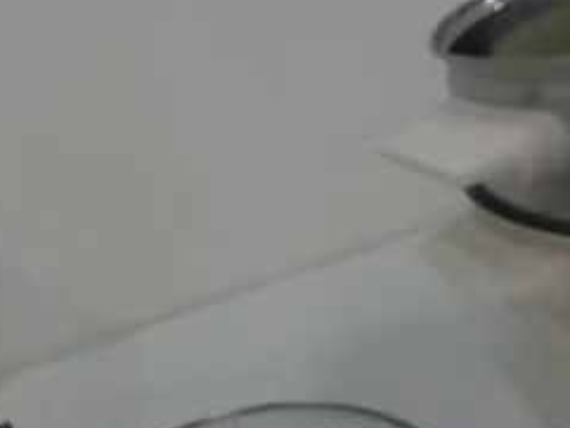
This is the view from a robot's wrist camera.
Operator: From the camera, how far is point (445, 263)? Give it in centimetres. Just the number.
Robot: 39.3
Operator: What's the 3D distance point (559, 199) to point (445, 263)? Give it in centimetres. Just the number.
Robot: 6.9
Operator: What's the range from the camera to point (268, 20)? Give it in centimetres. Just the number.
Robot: 66.7
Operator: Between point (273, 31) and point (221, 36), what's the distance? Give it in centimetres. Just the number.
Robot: 4.4
